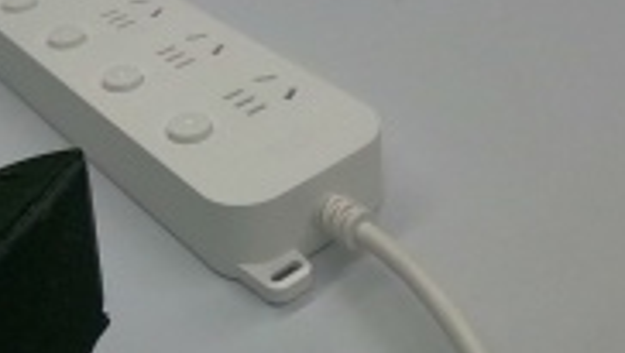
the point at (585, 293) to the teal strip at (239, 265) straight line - Teal strip not visible.
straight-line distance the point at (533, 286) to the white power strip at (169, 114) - 5.1 inches.
